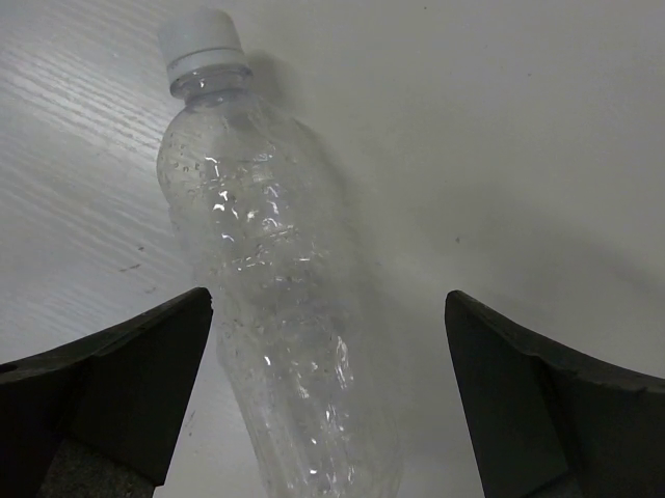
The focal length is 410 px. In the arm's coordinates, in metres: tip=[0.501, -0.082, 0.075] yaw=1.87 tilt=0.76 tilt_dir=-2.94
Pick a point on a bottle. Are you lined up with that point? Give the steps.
Bottle: pixel (257, 208)
Where the gripper would land if lowered vertically: (321, 276)
Offset right in the image ≈ -0.027 m
Offset up in the image ≈ 0.031 m
Image right, in the arm's axes = (cos(yaw), sin(yaw)) = (cos(1.87), sin(1.87)) = (-0.295, 0.956)
Image up, in the arm's axes = (-sin(yaw), cos(yaw)) = (-0.956, -0.295)
Move = offset right × image right + offset up × image up = -0.027 × (-0.295, 0.956) + 0.031 × (-0.956, -0.295) = (-0.022, -0.035) m
Target = tip + move = (0.501, -0.082) + (-0.022, -0.035) = (0.479, -0.117) m
Length of the move = √((-0.022)² + (-0.035)²) = 0.041 m
Lined up (within 0.02 m)? 0.041 ≥ 0.02, so no
